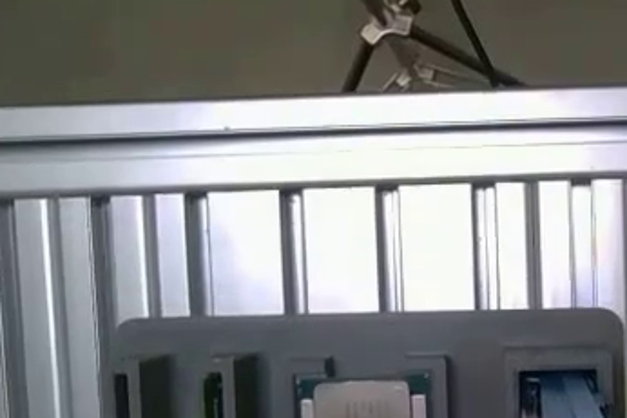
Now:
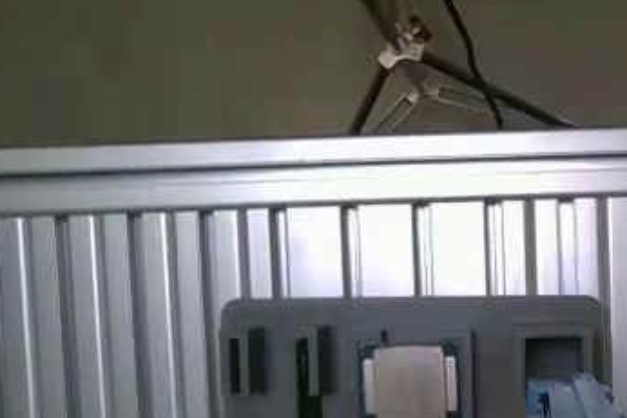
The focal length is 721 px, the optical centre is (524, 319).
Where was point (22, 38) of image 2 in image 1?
out of view
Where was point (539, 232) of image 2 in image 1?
[544, 225]
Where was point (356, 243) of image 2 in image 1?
[301, 241]
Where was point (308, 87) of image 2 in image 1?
[294, 79]
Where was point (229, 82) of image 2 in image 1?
[207, 73]
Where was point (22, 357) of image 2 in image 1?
out of view
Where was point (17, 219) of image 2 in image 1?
out of view
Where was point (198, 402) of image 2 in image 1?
out of view
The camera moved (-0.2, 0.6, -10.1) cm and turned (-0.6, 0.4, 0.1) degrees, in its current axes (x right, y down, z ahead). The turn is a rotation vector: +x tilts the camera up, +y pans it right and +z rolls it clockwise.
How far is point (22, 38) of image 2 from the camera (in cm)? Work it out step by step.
Same point in image 1: out of view, so can't triangulate
Depth by eye ≈ 117.2 cm
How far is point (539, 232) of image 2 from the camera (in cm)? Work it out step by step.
Same point in image 1: (544, 225)
Lens distortion: small
With the camera's turn undone = (544, 225) rotated by (0.6, -0.4, -0.1) degrees = (539, 217)
Parallax in y = 217 − 232 = -15 px
Pixels from centre = 217 − 319 = -102 px
Depth = (focal length × move down − pixels from centre × move ahead) ÷ parallax = (721 × 0.6 − (-102) × (-10.1)) ÷ (-15) = (432.6 − 1030.2) ÷ (-15) = -597.6 ÷ (-15) = 39.8 cm
